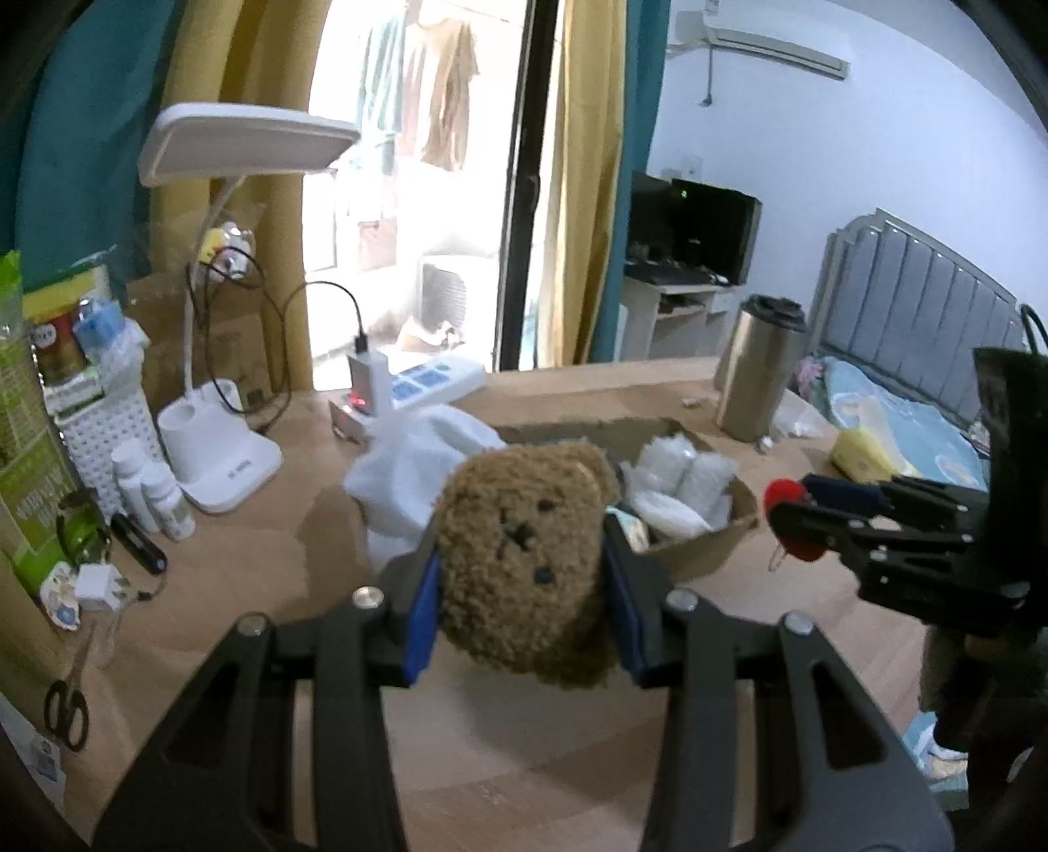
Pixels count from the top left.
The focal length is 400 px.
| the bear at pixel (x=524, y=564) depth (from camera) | 9.2 cm |
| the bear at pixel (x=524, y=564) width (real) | 4.1 cm |
